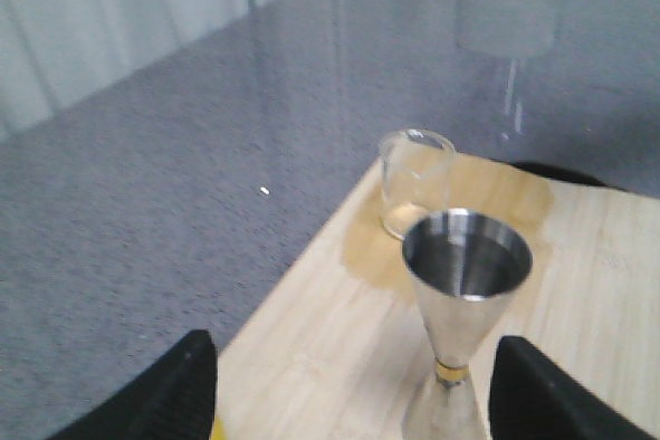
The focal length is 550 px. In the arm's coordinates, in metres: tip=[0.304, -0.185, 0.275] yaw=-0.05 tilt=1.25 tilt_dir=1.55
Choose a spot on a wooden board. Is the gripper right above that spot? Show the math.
Wooden board: at (321, 373)
Spot straight below the gripper: below the picture
Offset right in the picture ≈ -0.024 m
Offset up in the picture ≈ 0.109 m
Picture right, in the arm's axes = (cos(yaw), sin(yaw)) = (cos(-0.05), sin(-0.05)) = (0.999, -0.050)
Picture up, in the arm's axes = (-sin(yaw), cos(yaw)) = (0.050, 0.999)
Move = offset right · picture right + offset up · picture up = -0.024 · (0.999, -0.050) + 0.109 · (0.050, 0.999) = (-0.019, 0.110) m
Target = tip + move = (0.304, -0.185) + (-0.019, 0.110) = (0.285, -0.075) m
Length of the move = √((-0.019)² + 0.110²) = 0.112 m
Lined up (within 0.02 m)? 0.112 ≥ 0.02, so no
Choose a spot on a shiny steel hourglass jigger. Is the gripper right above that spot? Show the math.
Shiny steel hourglass jigger: at (467, 261)
Spot straight below the gripper: below the picture
Offset right in the picture ≈ 0.043 m
Offset up in the picture ≈ 0.092 m
Picture right, in the arm's axes = (cos(yaw), sin(yaw)) = (cos(-0.05), sin(-0.05)) = (0.999, -0.050)
Picture up, in the arm's axes = (-sin(yaw), cos(yaw)) = (0.050, 0.999)
Move = offset right · picture right + offset up · picture up = 0.043 · (0.999, -0.050) + 0.092 · (0.050, 0.999) = (0.048, 0.090) m
Target = tip + move = (0.304, -0.185) + (0.048, 0.090) = (0.352, -0.095) m
Length of the move = √(0.048² + 0.090²) = 0.102 m
Lined up (within 0.02 m)? 0.102 ≥ 0.02, so no
